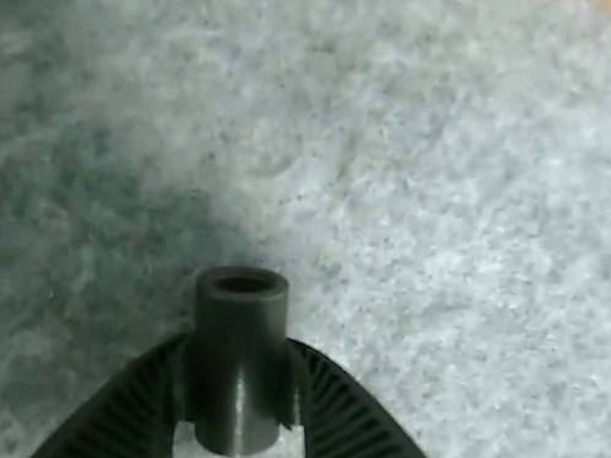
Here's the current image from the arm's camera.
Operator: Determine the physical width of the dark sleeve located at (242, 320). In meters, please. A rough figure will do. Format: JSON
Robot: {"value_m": 0.02}
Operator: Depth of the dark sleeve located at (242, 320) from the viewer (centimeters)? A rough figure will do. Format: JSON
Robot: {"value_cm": 10}
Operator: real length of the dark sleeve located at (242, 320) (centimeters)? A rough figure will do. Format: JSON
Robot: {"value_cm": 4}
